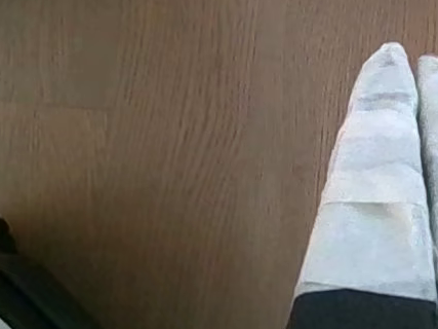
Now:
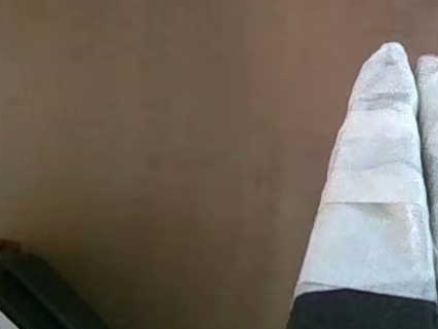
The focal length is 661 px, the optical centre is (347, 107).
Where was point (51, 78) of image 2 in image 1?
[194, 89]
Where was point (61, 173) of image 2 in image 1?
[204, 184]
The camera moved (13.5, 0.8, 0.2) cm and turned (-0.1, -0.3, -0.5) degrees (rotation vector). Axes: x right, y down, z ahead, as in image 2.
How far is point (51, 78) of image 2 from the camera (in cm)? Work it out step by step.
In image 1: (194, 89)
Lens distortion: small
Without the rotation = (194, 89) rotated by (0.1, 0.3, 0.5) degrees = (198, 87)
Disparity in x = 198 - 51 = 147 px
Pixels from centre = 198 - 347 = -149 px
Depth = (focal length · move right - pixels from centre · move ahead) / disparity = (661 · 13.5 - (-149) · 0.2) / 147 = (8923.5 - (-29.8)) / 147 = 8953.3 / 147 = 60.9 cm
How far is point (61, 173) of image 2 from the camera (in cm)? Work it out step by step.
In image 1: (204, 184)
Lens distortion: small
Without the rotation = (204, 184) rotated by (0.1, 0.3, 0.5) degrees = (207, 182)
Disparity in x = 207 - 61 = 146 px
Pixels from centre = 207 - 347 = -140 px
Depth = (focal length · move right - pixels from centre · move ahead) / disparity = (661 · 13.5 - (-140) · 0.2) / 146 = (8923.5 - (-28)) / 146 = 8951.5 / 146 = 61.3 cm
